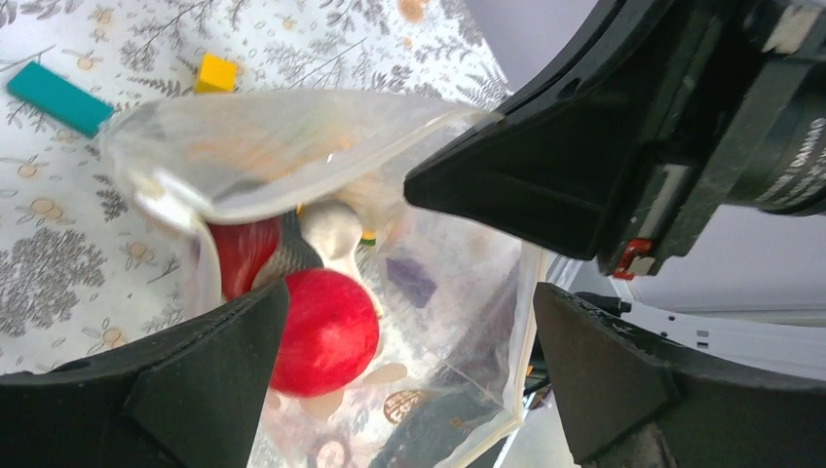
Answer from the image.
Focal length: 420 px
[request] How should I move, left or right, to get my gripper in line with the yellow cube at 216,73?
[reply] Left
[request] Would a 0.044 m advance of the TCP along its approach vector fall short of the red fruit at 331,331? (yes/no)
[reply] No
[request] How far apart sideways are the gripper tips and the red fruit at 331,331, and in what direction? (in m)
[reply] Left 0.042 m
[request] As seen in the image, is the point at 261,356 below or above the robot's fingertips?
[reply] Below
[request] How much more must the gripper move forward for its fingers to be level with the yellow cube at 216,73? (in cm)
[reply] About 23.3 cm
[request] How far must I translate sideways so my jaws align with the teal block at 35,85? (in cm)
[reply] Left 24.7 cm
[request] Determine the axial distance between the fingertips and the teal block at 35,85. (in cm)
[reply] About 17.0 cm
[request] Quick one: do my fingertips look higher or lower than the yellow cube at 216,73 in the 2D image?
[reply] Lower
